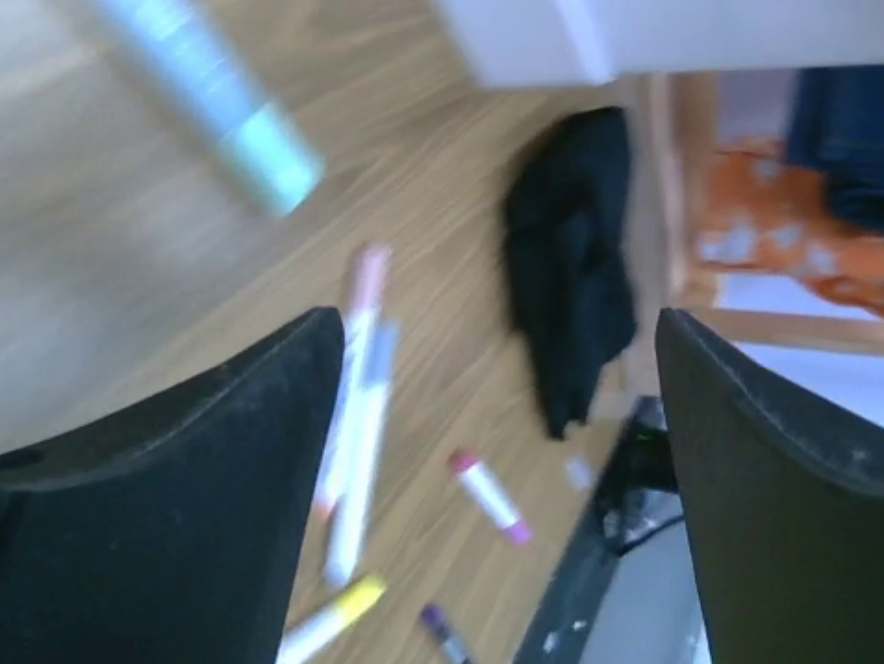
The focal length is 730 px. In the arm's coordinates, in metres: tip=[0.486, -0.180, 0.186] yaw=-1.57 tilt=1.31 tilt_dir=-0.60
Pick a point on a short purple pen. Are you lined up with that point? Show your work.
Short purple pen: pixel (434, 618)
Where the gripper would land if it went straight down: (32, 301)
Error right in the image ≈ 0.234 m
Error up in the image ≈ -0.198 m
Image right, in the arm's axes = (cos(yaw), sin(yaw)) = (cos(-1.57), sin(-1.57)) = (0.001, -1.000)
Image up, in the arm's axes = (-sin(yaw), cos(yaw)) = (1.000, 0.001)
Move = error right × image right + error up × image up = 0.234 × (0.001, -1.000) + (-0.198) × (1.000, 0.001) = (-0.198, -0.234) m
New position = tip + move = (0.486, -0.180) + (-0.198, -0.234) = (0.288, -0.414) m
Length of the move = √((-0.198)² + (-0.234)²) = 0.307 m
Lined up (within 0.02 m)? 0.307 ≥ 0.02, so no
